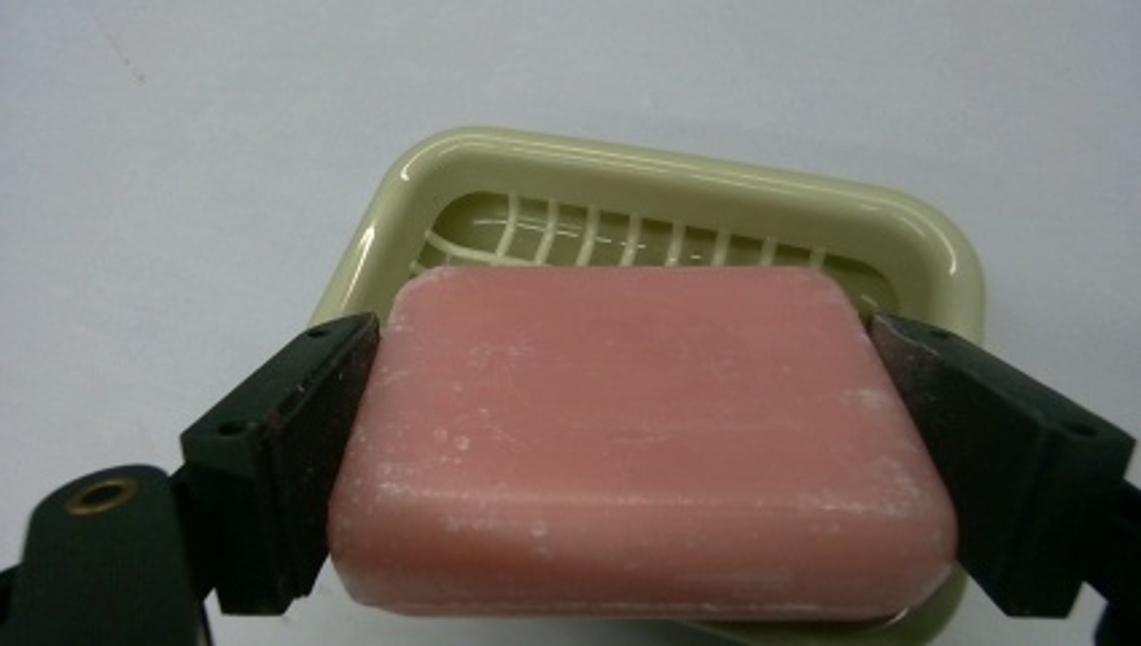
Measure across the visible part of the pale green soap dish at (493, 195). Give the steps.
Actual span ≈ 12.0 cm
Opposite edges: (361, 224), (967, 242)
Span in the image = √((967 − 361)² + (242 − 224)²) = 606 px
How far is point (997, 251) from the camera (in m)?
0.138
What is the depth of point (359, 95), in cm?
19.2
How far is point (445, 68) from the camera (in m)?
0.191
